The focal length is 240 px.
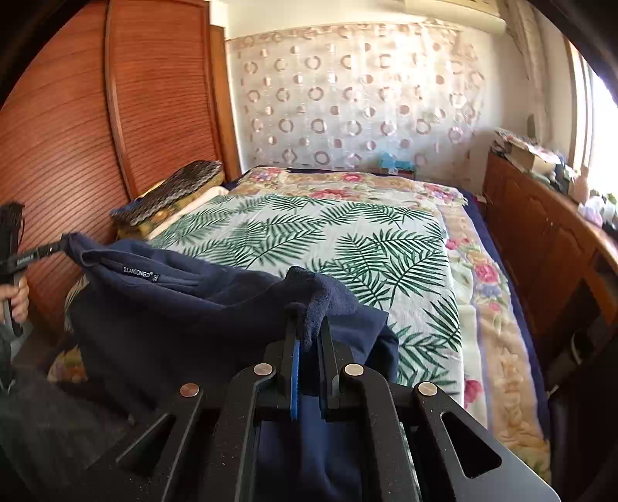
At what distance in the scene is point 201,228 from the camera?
456 mm

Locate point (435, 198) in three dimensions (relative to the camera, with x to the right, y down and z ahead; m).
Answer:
(0.692, -0.359, 1.145)

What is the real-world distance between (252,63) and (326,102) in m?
0.839

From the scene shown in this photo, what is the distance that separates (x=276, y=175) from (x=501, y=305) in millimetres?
1391

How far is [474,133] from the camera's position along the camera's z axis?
4.614ft

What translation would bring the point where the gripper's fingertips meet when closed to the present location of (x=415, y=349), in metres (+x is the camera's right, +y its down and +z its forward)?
(0.105, 0.047, 0.081)

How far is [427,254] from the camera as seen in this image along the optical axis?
13.19 inches

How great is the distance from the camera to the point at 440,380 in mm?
177

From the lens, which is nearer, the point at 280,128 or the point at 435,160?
the point at 435,160

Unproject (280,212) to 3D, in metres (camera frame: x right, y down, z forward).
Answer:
(-0.054, -0.106, 0.479)

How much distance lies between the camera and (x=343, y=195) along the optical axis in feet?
3.930

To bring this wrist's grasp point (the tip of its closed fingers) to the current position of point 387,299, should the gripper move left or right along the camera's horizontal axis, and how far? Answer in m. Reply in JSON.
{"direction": "right", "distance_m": 0.092}

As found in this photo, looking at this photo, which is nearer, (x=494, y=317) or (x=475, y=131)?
(x=494, y=317)

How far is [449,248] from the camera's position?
0.782 metres

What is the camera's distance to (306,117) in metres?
1.852

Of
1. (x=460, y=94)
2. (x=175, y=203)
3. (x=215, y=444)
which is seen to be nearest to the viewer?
(x=215, y=444)

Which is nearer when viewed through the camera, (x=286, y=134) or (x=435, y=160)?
(x=435, y=160)

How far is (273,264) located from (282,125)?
2.077 meters

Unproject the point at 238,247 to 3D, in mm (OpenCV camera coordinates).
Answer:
(-113, -28, 388)

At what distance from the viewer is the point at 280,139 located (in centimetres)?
205.0

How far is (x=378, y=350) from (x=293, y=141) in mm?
2238

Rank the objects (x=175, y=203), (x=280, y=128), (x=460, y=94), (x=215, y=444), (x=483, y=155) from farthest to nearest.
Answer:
(x=280, y=128) > (x=483, y=155) > (x=460, y=94) > (x=175, y=203) > (x=215, y=444)

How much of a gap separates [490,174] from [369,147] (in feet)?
3.591

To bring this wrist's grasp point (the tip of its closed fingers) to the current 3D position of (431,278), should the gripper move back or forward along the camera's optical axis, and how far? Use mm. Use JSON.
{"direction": "forward", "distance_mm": 161}

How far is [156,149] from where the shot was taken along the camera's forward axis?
879mm

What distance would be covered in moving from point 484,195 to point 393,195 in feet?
3.811

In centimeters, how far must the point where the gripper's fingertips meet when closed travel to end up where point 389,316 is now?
14.9
